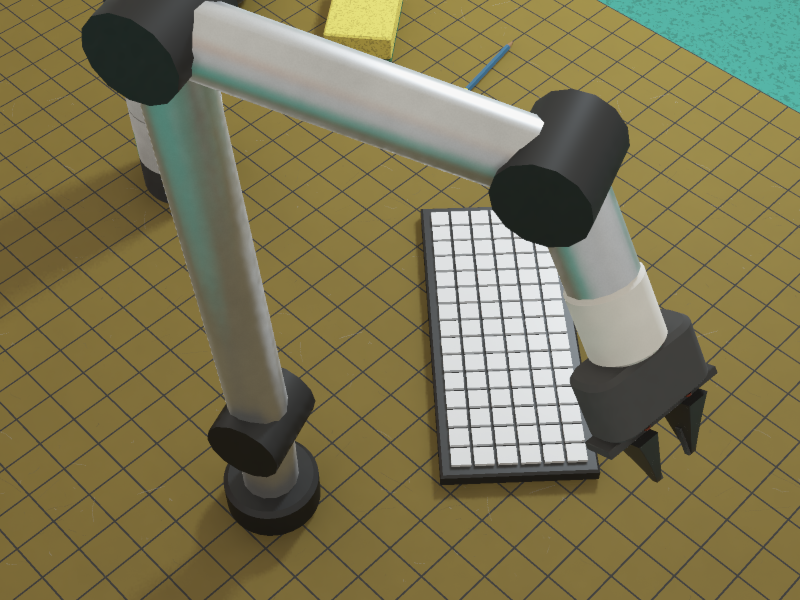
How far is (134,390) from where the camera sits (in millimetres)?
1071

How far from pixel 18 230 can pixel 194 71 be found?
614mm

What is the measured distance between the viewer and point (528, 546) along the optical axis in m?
0.974

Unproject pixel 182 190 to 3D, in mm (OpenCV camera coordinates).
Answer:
(-125, -63, 710)

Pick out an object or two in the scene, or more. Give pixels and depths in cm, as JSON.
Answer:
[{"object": "pencil", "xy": [489, 66], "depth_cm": 133.2}]

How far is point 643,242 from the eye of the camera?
46.39 inches

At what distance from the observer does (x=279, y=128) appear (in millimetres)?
1281

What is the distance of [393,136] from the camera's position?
0.638m

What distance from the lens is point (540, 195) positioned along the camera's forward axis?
0.632 m

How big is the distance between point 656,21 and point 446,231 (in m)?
1.531

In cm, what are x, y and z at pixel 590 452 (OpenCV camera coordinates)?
(15.6, 12.5, 101.3)

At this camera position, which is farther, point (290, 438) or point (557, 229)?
point (290, 438)

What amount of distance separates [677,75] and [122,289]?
0.631 meters

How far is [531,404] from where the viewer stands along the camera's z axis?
1.041m

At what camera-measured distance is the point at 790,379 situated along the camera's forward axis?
1.076 meters

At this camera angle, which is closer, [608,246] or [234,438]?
[608,246]

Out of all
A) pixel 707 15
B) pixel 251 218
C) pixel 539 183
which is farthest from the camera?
pixel 707 15

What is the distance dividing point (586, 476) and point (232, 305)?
1.206 feet
